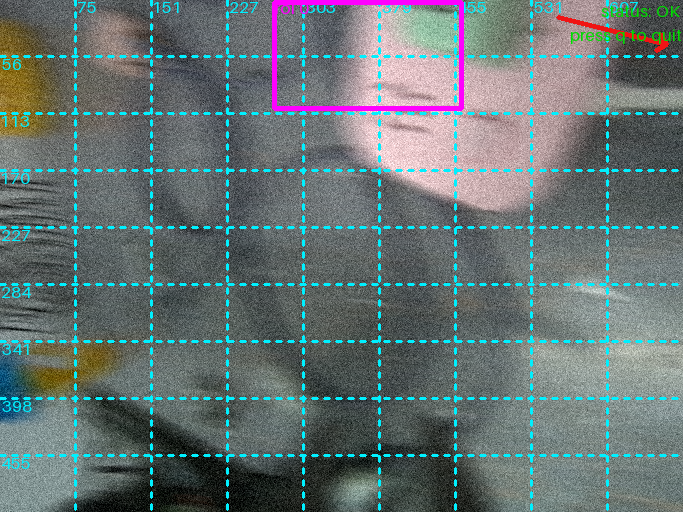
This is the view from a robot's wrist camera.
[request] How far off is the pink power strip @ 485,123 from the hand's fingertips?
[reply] about 104 millimeters
